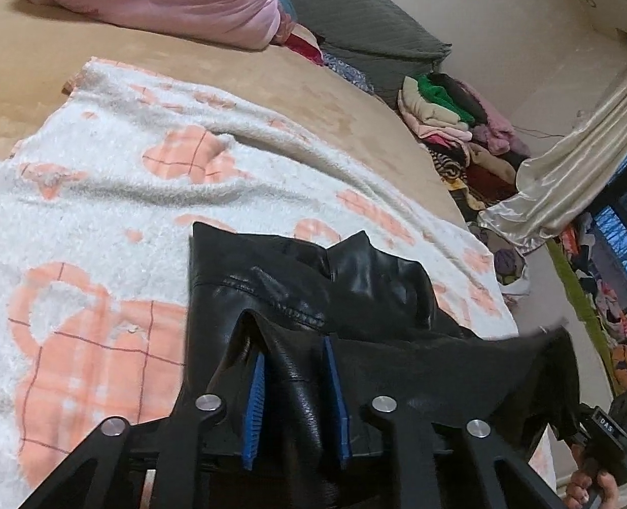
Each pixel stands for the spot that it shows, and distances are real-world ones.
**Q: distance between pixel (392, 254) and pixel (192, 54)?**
Straight line: 0.61 metres.

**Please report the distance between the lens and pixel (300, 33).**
It's roughly 1.33 metres from the lens.

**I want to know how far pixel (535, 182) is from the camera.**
Pixel (535, 182) sits about 1.65 metres away.

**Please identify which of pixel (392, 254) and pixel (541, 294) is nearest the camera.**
Pixel (392, 254), by the look of it.

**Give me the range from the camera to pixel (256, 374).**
Roughly 0.09 metres from the viewpoint.

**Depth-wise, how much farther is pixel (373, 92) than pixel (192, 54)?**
1.10 metres farther.

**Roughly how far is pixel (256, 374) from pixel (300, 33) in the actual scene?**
approx 1.72 metres

